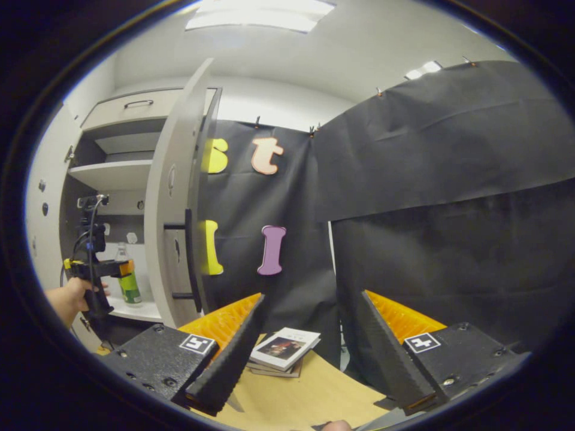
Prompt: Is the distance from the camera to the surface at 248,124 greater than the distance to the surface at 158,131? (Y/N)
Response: Y

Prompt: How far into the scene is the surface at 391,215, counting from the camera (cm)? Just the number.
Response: 66

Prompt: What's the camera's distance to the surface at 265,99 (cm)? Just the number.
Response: 135

